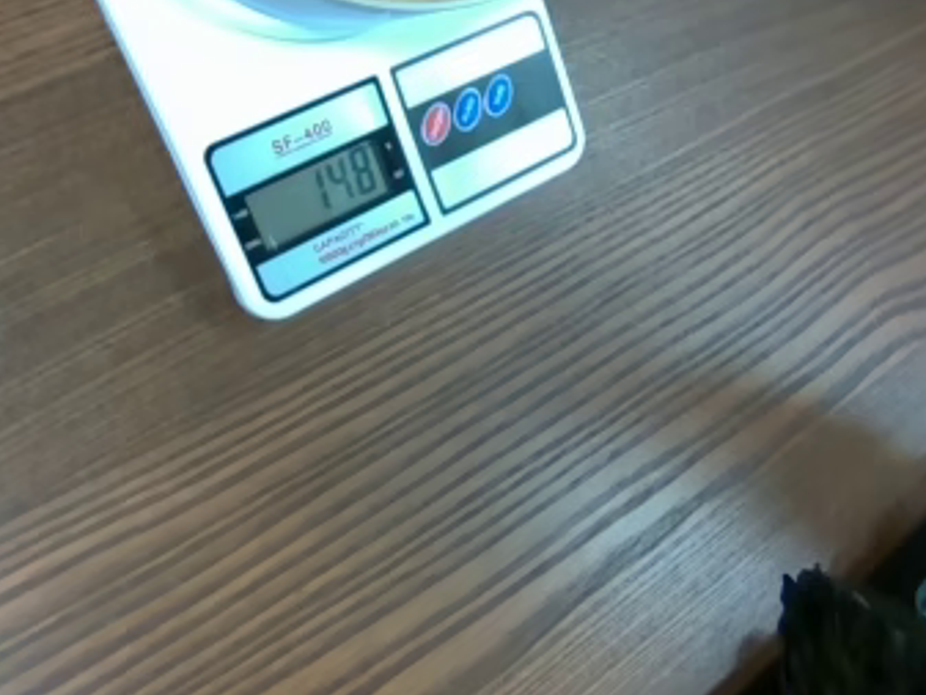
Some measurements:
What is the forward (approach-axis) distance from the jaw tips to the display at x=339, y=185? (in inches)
8.5 inches.

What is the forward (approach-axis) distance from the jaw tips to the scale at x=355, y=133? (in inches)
8.9 inches.

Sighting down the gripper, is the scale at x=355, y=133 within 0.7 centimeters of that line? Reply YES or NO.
NO.

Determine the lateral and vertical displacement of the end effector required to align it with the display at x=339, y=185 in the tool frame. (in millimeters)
Left: 18 millimeters, down: 27 millimeters.

